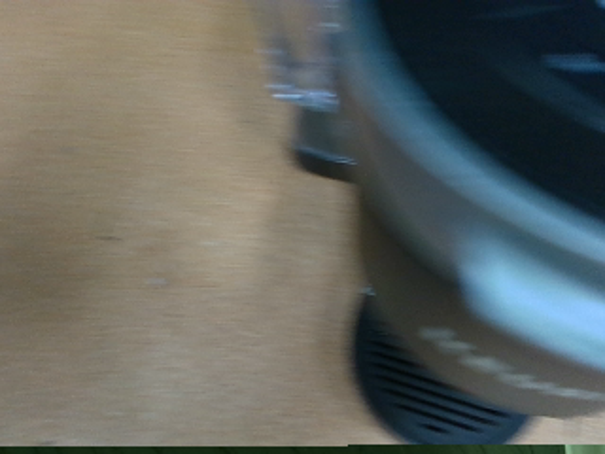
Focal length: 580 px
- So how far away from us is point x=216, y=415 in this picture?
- 37.4 cm
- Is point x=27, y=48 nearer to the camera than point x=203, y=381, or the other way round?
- point x=203, y=381
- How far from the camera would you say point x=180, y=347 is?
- 39.3 cm
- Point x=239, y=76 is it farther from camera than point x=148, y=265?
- yes
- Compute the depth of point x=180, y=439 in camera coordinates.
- 36.8 cm
